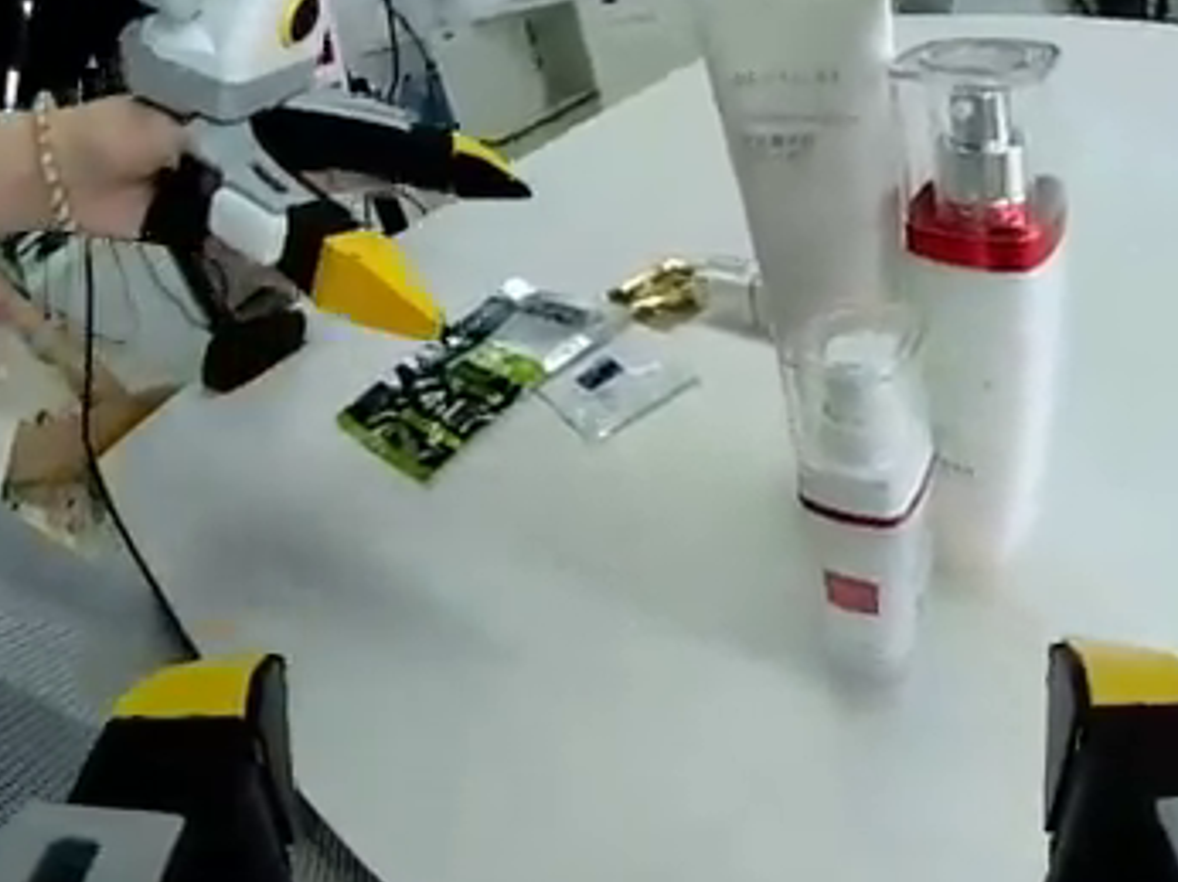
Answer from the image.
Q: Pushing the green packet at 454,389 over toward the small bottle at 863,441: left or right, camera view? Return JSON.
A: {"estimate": "right"}
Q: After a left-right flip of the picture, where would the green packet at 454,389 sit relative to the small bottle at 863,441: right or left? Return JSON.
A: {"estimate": "right"}
